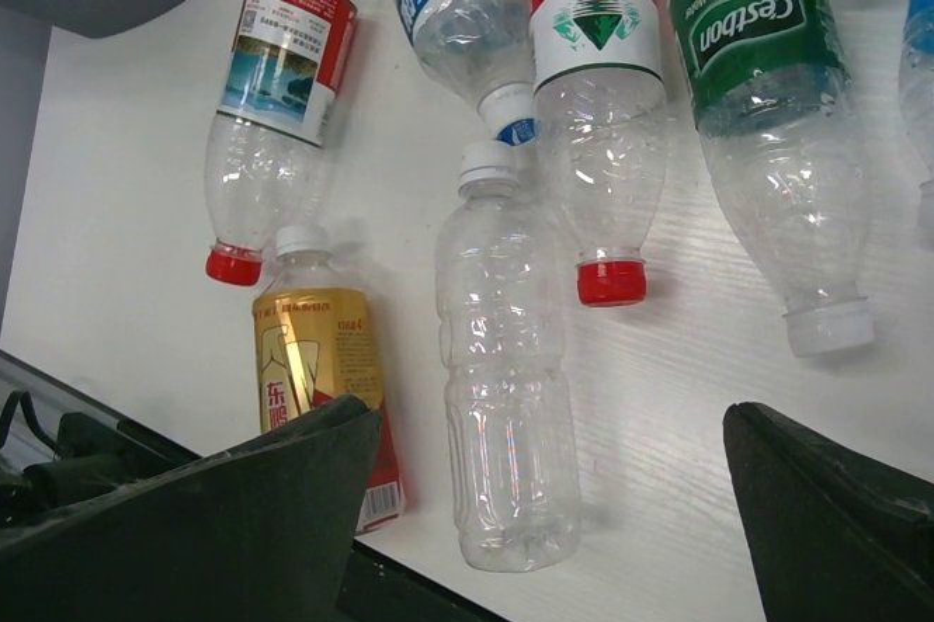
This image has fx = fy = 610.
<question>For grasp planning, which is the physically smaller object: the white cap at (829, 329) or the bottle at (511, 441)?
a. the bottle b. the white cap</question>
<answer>b. the white cap</answer>
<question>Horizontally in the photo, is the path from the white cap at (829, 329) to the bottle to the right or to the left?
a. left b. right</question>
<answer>a. left</answer>
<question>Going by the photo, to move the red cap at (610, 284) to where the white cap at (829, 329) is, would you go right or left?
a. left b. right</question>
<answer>b. right</answer>
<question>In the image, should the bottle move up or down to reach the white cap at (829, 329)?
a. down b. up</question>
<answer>b. up</answer>
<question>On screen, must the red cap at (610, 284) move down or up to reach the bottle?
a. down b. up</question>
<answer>a. down</answer>
